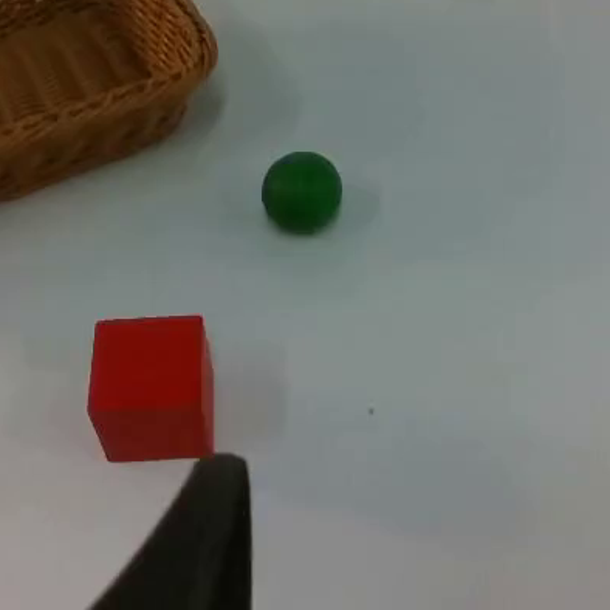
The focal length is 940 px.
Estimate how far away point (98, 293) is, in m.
0.500
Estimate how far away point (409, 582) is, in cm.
39.3
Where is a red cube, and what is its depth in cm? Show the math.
Pixel: (149, 407)
Opposite edges: (147, 318), (153, 458)
Size in the image = sqrt((153 - 147)**2 + (458 - 318)**2) = 140 px
Actual size ~ 6.5 cm
Distance from the camera = focal length * actual size / size in the image = 940 * 6.5 / 140 = 43.6 cm
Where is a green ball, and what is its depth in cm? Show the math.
Pixel: (301, 188)
Opposite edges: (301, 152), (301, 233)
Size in the image = 233 - 152 = 81 px
Actual size ~ 4.3 cm
Distance from the camera = focal length * actual size / size in the image = 940 * 4.3 / 81 = 49.9 cm
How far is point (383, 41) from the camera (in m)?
0.626
